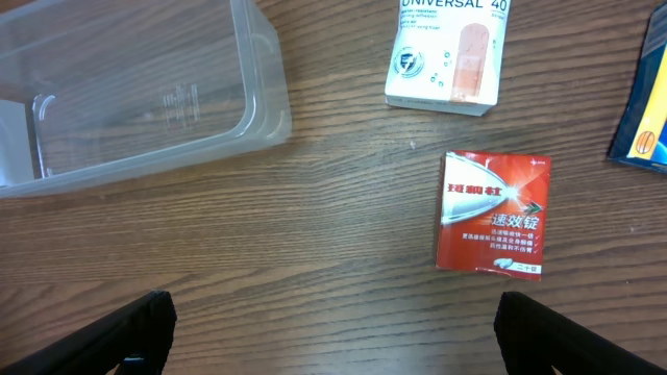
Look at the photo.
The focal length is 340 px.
Input: Which way should the gripper move sideways to get away from the white box @ x=443, y=77, left or right?
Output: left
Input: In the image, to move the container @ x=144, y=88 to the red box @ x=494, y=188, is the direction down or up?
Output: down
Input: Going by the photo, to move the container @ x=144, y=88 to where the red box @ x=494, y=188 is, would you go right or left?
Output: right
